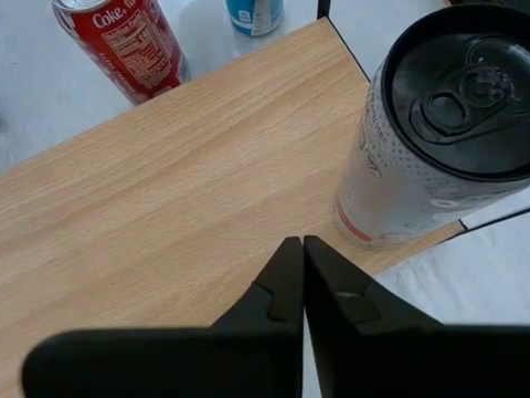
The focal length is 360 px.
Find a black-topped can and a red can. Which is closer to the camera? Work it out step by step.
Black-topped can: pixel (477, 115), depth ~ 10.3 cm
Red can: pixel (118, 29), depth ~ 22.8 cm
Compare the depths: 10.3 < 22.8
Closer to the camera: black-topped can
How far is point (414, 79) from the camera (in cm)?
10.9
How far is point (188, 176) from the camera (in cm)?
26.8
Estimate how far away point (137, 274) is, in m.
0.253
